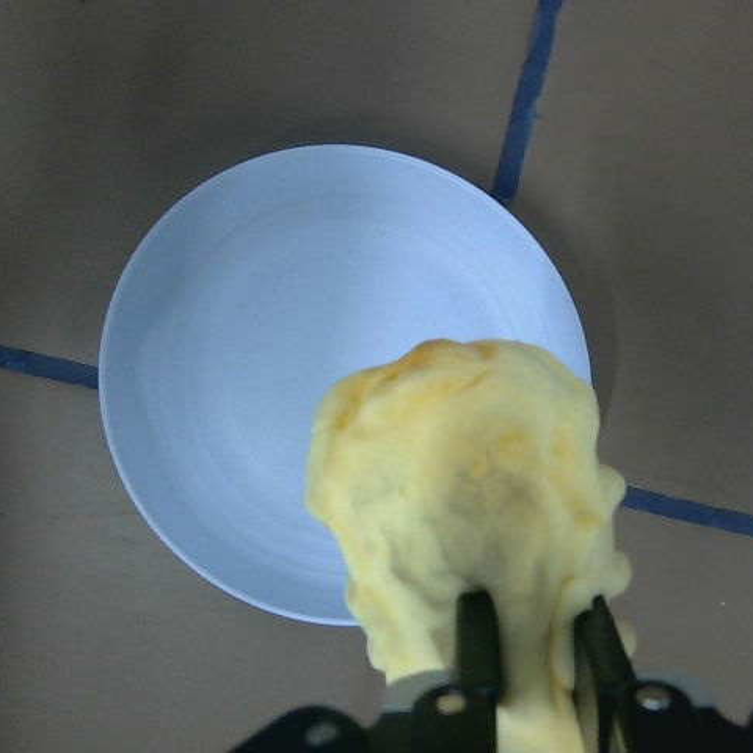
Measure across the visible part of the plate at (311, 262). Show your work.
Real size ≈ 19.4 cm
Edge pixels: (154, 529), (477, 189)
Apparent size = sqrt((477 - 154)^2 + (529 - 189)^2) = 469 px
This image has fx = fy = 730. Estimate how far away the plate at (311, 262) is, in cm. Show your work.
Depth = focal length * real size / apparent size = 730 * 19.4 / 469 = 30.2 cm
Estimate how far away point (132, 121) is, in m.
0.301
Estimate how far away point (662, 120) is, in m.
0.303
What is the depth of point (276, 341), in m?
0.316
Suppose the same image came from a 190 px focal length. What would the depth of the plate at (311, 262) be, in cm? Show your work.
Depth = focal length * real size / apparent size = 190 * 19.4 / 469 = 7.9 cm
